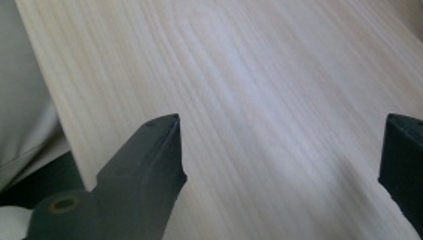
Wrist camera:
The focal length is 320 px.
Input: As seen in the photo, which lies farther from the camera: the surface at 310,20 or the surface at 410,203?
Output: surface at 310,20
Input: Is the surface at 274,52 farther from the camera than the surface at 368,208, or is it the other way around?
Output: surface at 274,52
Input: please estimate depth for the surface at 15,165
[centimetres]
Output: 33.8
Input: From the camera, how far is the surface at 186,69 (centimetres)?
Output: 14.6
